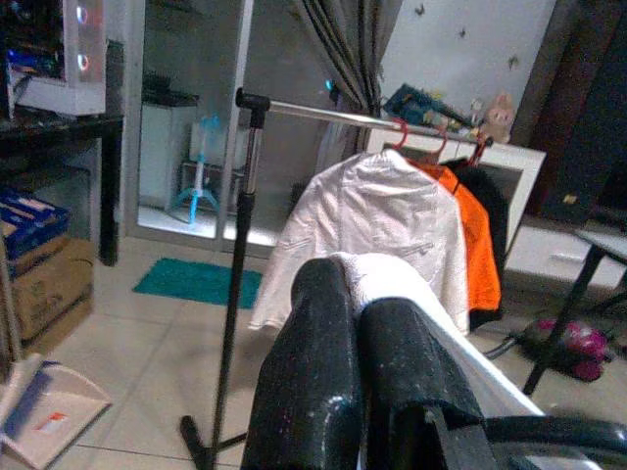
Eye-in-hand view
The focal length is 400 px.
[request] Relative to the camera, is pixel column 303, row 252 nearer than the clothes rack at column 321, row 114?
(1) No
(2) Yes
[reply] (1) No
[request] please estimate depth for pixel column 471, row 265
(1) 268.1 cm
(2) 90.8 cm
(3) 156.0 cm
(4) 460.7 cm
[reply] (2) 90.8 cm
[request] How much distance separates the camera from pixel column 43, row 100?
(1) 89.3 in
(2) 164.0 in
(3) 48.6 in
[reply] (3) 48.6 in
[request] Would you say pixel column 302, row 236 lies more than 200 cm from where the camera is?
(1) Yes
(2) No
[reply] (2) No
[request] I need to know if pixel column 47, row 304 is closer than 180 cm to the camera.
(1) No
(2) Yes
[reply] (2) Yes
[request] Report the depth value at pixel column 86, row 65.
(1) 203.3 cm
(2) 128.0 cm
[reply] (2) 128.0 cm
